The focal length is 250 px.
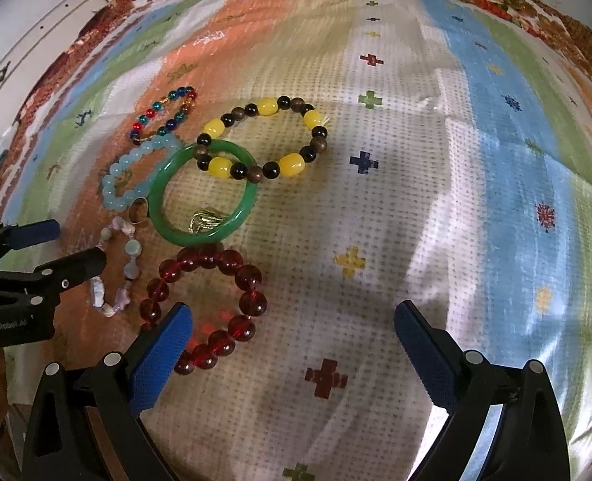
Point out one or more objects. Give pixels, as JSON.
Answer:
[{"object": "red bracelet", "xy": [212, 297]}]

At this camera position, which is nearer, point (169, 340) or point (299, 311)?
point (169, 340)

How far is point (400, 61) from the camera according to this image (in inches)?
6.43

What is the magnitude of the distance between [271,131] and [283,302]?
0.107m

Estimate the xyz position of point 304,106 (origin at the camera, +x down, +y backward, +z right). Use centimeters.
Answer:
(-8.8, -15.0, 0.6)

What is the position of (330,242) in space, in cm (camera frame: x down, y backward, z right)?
(0.1, -12.7, 1.7)

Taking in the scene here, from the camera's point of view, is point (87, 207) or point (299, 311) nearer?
point (299, 311)

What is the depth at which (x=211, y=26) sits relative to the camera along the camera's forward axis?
0.237 m

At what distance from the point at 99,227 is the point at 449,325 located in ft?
0.772

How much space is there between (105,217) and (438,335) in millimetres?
217

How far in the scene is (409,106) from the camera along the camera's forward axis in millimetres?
145

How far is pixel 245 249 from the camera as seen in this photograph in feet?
0.435

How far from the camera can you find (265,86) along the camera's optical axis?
6.67 inches

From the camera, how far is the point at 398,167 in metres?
0.133

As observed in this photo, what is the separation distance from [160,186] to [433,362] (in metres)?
0.178

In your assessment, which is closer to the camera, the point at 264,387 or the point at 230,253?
the point at 264,387

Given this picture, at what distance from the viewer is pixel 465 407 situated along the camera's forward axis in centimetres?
4.4

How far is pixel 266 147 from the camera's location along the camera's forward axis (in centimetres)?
15.1
